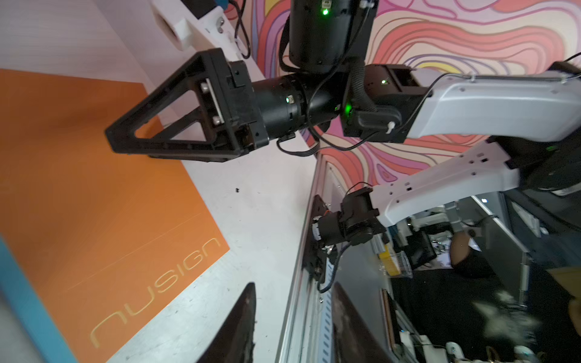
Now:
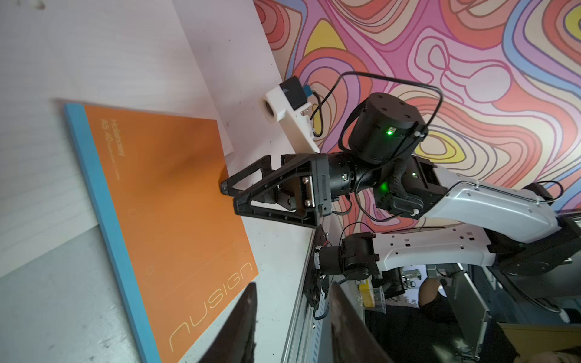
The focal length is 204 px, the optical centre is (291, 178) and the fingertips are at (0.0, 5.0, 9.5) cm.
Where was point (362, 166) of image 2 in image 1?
[313, 83]
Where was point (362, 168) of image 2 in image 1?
[313, 87]
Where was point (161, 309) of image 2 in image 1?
[74, 299]
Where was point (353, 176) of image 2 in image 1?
[303, 98]
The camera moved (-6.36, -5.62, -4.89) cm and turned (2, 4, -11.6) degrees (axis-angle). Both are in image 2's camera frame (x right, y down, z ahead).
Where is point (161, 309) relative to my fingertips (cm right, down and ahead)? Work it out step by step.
In image 1: (74, 299)
Lens distortion: small
With the camera's turn undone = (74, 299) rotated by (-2, -4, 11.6) degrees = (13, 267)
Parallax in x = 13 - 161 = -148 px
Pixels from centre = 13 - 291 = -278 px
Depth = (focal length * move right - pixels from centre * move ahead) / parallax = (204 * (-6.36) - (-278) * (-4.89)) / (-148) = (-1297.44 - 1359.42) / (-148) = -2656.86 / (-148) = 18.0 cm
Right of the camera ~ -11.6 cm
Down from the camera ~ 10.8 cm
Offset = (right, down, depth) - fingertips = (-11.6, 10.8, 18.0) - (0.0, 5.0, 9.5) = (-11.6, 5.8, 8.5) cm
Between the fingers? no
